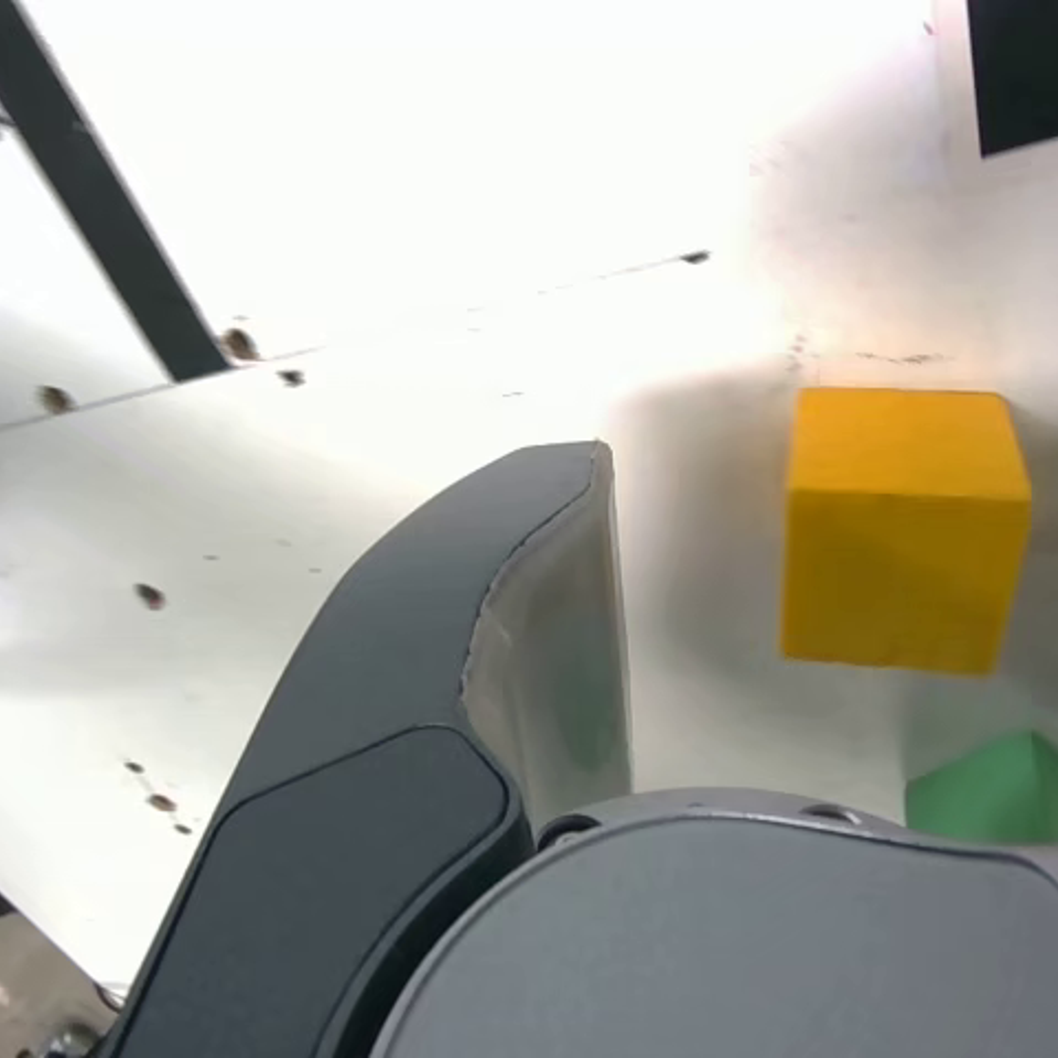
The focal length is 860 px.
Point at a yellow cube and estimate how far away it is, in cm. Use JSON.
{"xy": [904, 530], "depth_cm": 14.3}
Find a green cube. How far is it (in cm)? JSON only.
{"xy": [1017, 794], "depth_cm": 20.9}
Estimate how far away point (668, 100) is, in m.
0.153
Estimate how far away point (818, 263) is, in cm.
16.4
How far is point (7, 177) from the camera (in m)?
0.193
